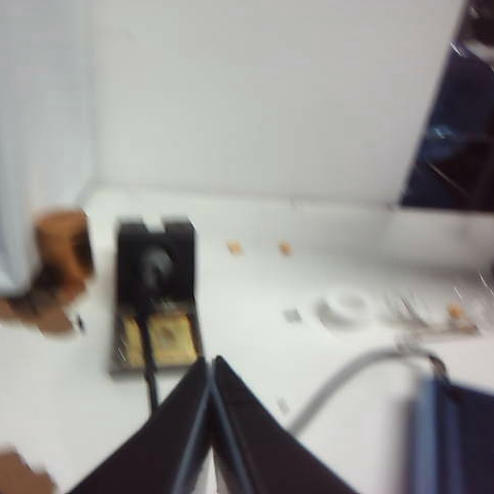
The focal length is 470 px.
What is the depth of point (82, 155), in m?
0.541
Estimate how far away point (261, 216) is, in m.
0.582
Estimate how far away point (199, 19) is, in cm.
51.8
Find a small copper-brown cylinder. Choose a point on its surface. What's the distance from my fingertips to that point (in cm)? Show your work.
Where the fingertips would meet: pixel (157, 428), depth ≈ 9.6 cm
Small copper-brown cylinder: pixel (62, 231), depth ≈ 40.8 cm
Forward = object depth − fingertip depth = 40.8 − 9.6 = 31.2 cm
Right of the fingertips ≈ -11.2 cm
Down from the fingertips ≈ -5.0 cm
Distance = √(forward² + right² + down²) = √(31.2² + (-11.2)² + (-5.0)²) = 33.5 cm
